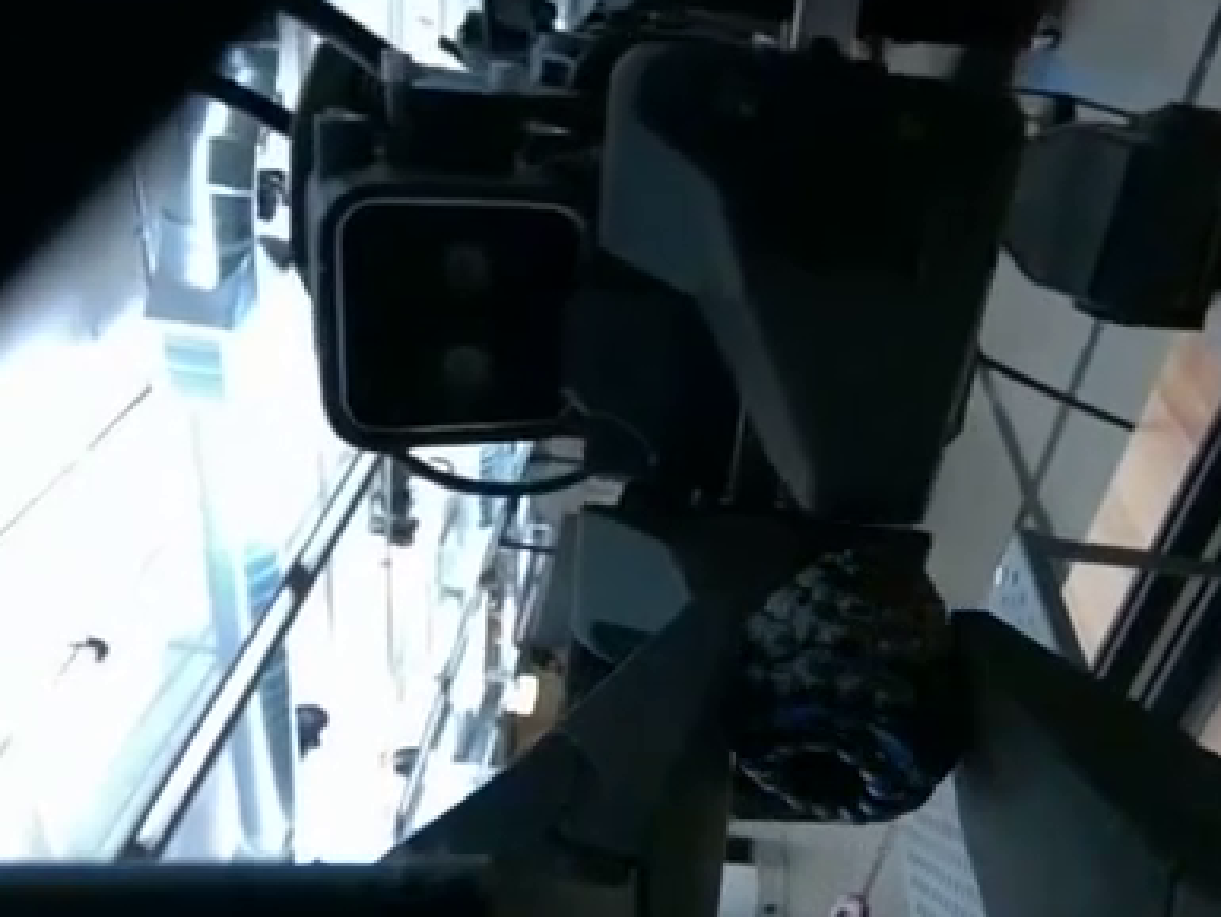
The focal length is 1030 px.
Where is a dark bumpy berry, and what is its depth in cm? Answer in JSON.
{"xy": [829, 680], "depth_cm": 8.9}
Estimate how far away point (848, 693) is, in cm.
8.9
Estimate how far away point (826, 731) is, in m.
0.09
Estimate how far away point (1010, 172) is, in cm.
14.5
